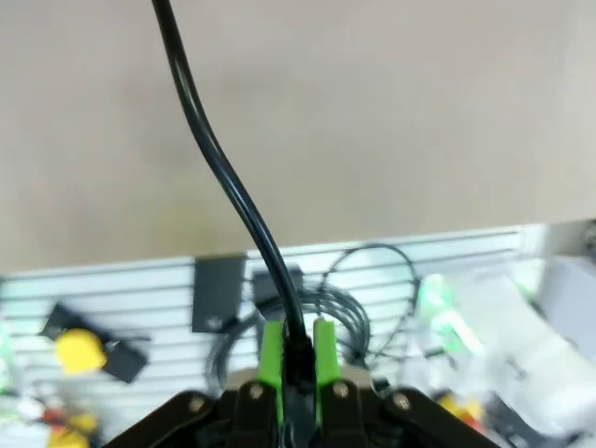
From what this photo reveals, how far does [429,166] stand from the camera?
29.2 cm

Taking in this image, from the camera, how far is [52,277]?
1.317ft

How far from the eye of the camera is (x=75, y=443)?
1.440 feet

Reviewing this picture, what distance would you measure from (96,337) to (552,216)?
55.1 centimetres

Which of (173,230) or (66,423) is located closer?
(173,230)

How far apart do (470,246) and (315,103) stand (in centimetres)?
37.3

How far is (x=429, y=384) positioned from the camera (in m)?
0.591

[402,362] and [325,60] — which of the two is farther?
[402,362]

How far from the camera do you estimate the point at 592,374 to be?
33.8 cm

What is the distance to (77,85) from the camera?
8.47 inches

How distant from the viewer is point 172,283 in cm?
43.9

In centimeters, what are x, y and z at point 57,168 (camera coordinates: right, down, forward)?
(-16.6, -4.0, 23.1)

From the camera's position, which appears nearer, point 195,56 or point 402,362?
point 195,56

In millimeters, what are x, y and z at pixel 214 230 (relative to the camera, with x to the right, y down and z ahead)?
(-60, 4, 273)

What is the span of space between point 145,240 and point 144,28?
14.7 centimetres

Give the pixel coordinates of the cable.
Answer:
(206, 136)

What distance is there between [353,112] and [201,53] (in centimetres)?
11.1

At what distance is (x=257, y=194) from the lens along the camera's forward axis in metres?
0.271
